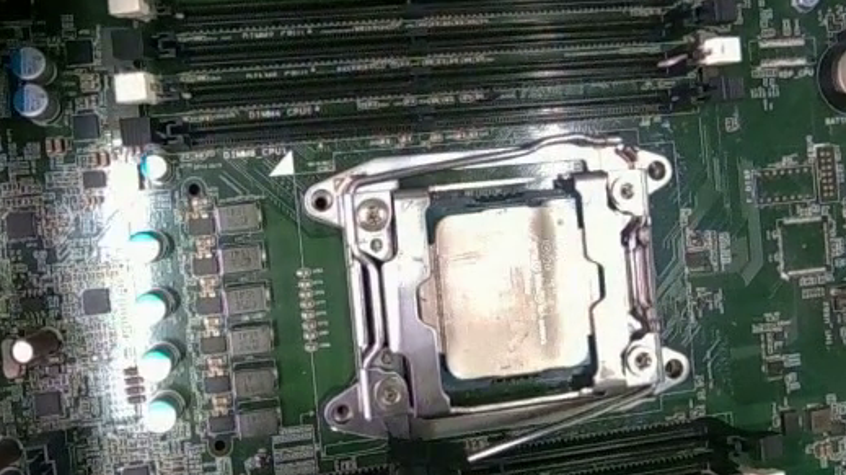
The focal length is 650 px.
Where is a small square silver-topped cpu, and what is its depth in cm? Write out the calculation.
Pixel: (517, 283)
Endpoints: (507, 207), (527, 374)
Span in the image = √((527 - 507)² + (374 - 207)²) = 168 px
True span ≈ 4.5 cm
Depth = focal length × true span / span in the image = 650 × 4.5 / 168 = 17.4 cm
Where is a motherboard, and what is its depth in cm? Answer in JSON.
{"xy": [256, 224], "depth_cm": 16.3}
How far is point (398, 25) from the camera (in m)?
0.173
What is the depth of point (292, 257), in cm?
17.0
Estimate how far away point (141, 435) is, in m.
0.165
